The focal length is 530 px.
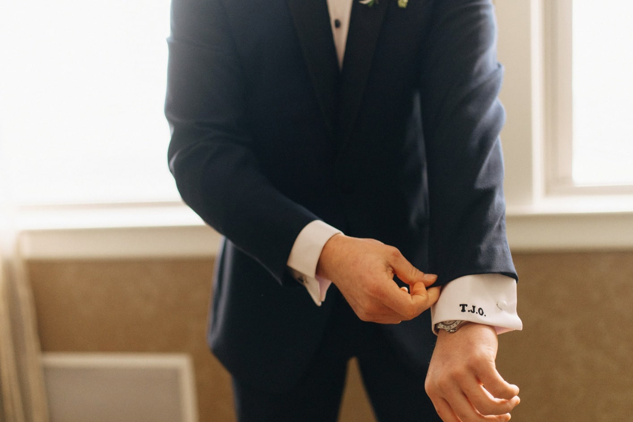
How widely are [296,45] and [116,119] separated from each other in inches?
44.7

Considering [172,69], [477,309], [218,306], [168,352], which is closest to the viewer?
[477,309]

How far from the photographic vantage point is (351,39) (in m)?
0.78

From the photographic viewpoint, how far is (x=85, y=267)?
5.27 feet

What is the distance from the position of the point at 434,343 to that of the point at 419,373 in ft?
0.18

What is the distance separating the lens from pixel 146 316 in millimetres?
1589

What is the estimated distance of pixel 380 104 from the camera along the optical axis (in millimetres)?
806

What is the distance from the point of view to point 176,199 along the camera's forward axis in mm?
1689

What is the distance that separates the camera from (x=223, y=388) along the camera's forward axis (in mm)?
1567

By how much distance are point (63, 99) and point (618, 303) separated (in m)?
1.77

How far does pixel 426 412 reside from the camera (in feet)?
2.83

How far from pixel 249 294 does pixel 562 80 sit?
1.09 meters

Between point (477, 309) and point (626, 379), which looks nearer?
point (477, 309)

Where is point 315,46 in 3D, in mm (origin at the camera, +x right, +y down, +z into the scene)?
(-2, -243, 782)

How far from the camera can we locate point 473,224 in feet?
2.23

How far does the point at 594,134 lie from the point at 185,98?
4.04 ft

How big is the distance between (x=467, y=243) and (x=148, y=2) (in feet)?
4.62

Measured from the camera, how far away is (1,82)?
1.59 metres

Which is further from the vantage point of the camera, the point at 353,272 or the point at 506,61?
the point at 506,61

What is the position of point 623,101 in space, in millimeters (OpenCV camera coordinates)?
(861, -307, 1492)

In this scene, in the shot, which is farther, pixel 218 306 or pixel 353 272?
pixel 218 306

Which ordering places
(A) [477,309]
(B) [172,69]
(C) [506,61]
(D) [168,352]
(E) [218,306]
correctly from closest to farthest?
(A) [477,309] → (B) [172,69] → (E) [218,306] → (C) [506,61] → (D) [168,352]

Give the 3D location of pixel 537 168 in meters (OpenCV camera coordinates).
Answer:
(0.58, -0.11, 1.39)
